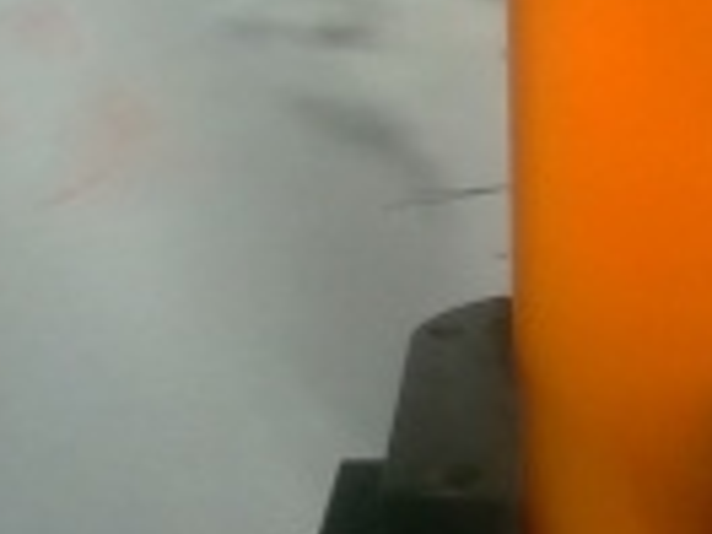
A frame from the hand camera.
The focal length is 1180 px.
camera-nearest of the spot at 639,353 and the spot at 315,434: the spot at 639,353
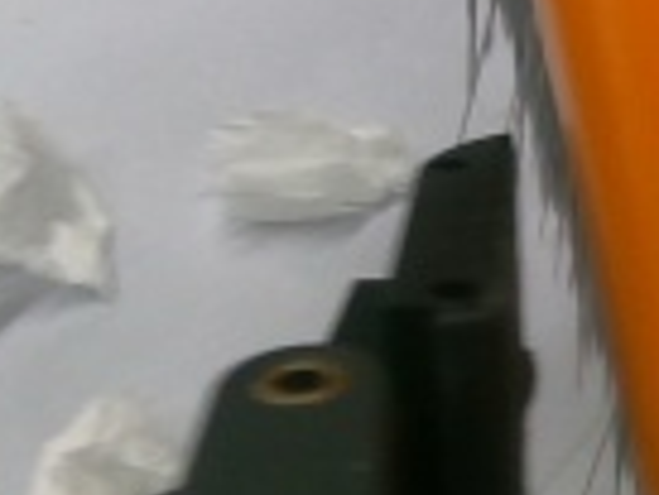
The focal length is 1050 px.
camera-nearest of the spot at 137,60 and the spot at 300,372: the spot at 300,372
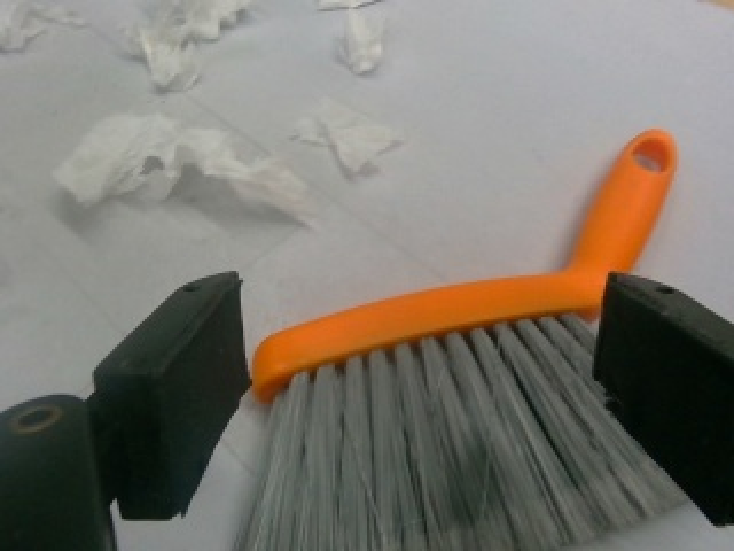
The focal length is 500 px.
camera-nearest of the spot at 14,347 and the spot at 111,184: the spot at 14,347
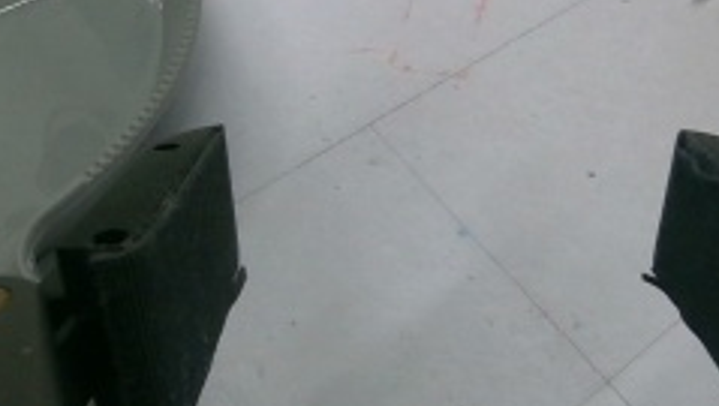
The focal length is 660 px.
camera-nearest of the spot at 612,49 and the spot at 347,296: the spot at 347,296
